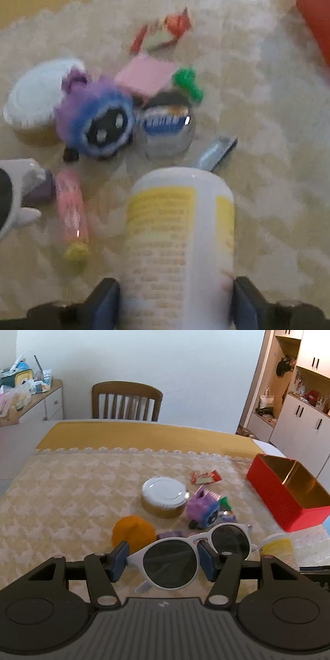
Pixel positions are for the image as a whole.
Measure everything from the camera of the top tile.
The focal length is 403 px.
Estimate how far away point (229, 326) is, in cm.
12.6
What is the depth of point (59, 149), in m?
0.287
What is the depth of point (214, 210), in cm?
13.6
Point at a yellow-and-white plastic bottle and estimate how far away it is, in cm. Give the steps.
Pixel: (181, 272)
Opposite edges: (120, 279), (232, 287)
Apparent span = √((232 - 120)² + (287 - 279)²) = 112 px
Actual span ≈ 3.7 cm
Depth = focal length · actual span / apparent span = 403 · 3.7 / 112 = 13.3 cm
